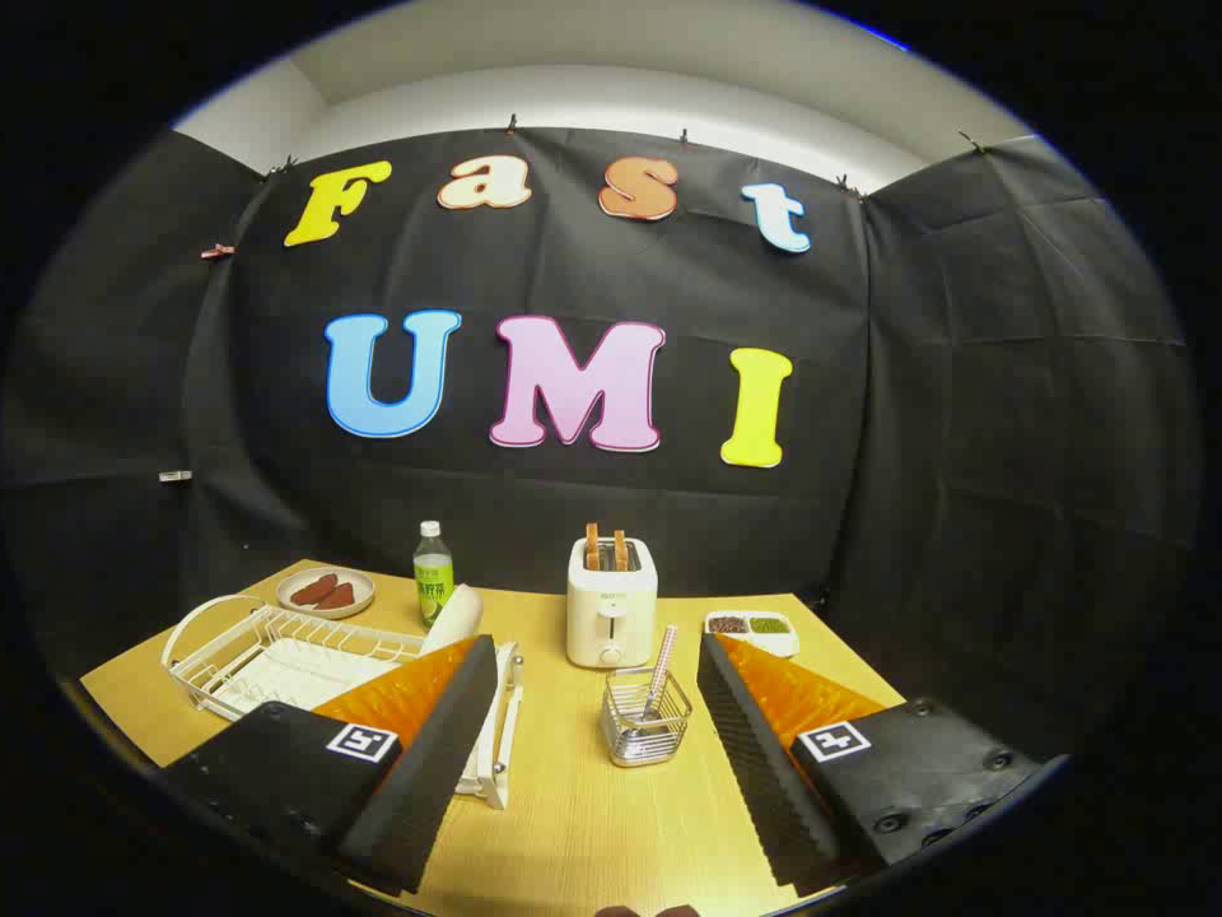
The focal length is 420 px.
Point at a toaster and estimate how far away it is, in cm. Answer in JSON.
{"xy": [611, 599], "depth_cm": 50.6}
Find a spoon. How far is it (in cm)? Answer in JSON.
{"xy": [660, 669], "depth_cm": 39.1}
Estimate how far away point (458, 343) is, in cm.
78.7
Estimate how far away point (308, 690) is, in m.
0.355
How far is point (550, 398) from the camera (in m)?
0.830
